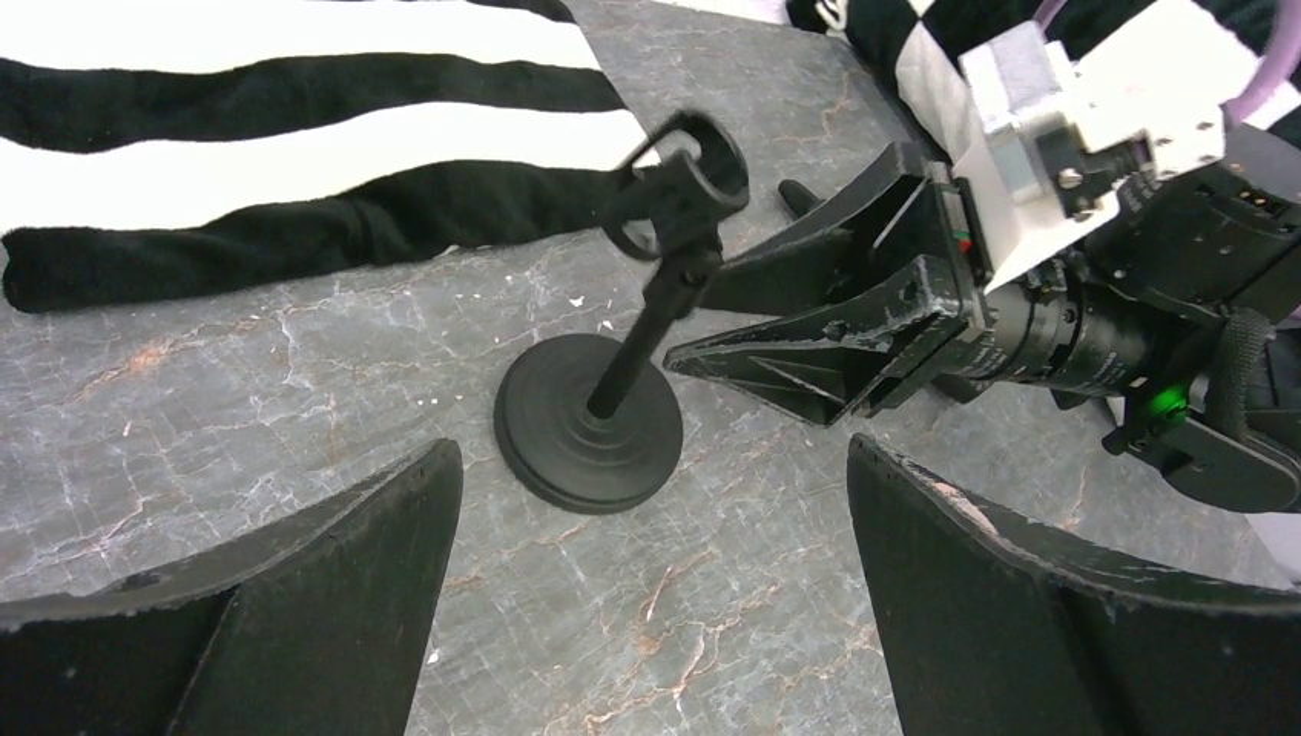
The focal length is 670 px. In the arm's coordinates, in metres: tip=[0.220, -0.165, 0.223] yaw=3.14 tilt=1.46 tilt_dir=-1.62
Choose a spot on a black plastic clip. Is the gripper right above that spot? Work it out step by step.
Black plastic clip: at (689, 192)
Going straight down, the gripper lands at: (487, 635)
Offset right in the image ≈ 0.019 m
Offset up in the image ≈ 0.104 m
Image right, in the arm's axes = (cos(yaw), sin(yaw)) = (cos(3.14), sin(3.14)) = (-1.000, 0.002)
Image up, in the arm's axes = (-sin(yaw), cos(yaw)) = (-0.002, -1.000)
Move = offset right × image right + offset up × image up = 0.019 × (-1.000, 0.002) + 0.104 × (-0.002, -1.000) = (-0.019, -0.104) m
New position = tip + move = (0.220, -0.165) + (-0.019, -0.104) = (0.201, -0.269) m
Length of the move = √((-0.019)² + (-0.104)²) = 0.106 m
Lined up (within 0.02 m)? 0.106 ≥ 0.02, so no
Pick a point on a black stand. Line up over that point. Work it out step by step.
Black stand: at (589, 414)
Going straight down, the gripper lands at: (487, 635)
Offset right in the image ≈ 0.039 m
Offset up in the image ≈ 0.117 m
Image right, in the arm's axes = (cos(yaw), sin(yaw)) = (cos(3.14), sin(3.14)) = (-1.000, 0.002)
Image up, in the arm's axes = (-sin(yaw), cos(yaw)) = (-0.002, -1.000)
Move = offset right × image right + offset up × image up = 0.039 × (-1.000, 0.002) + 0.117 × (-0.002, -1.000) = (-0.039, -0.117) m
New position = tip + move = (0.220, -0.165) + (-0.039, -0.117) = (0.181, -0.282) m
Length of the move = √((-0.039)² + (-0.117)²) = 0.123 m
Lined up before the move (within 0.02 m)? 0.123 ≥ 0.02, so no
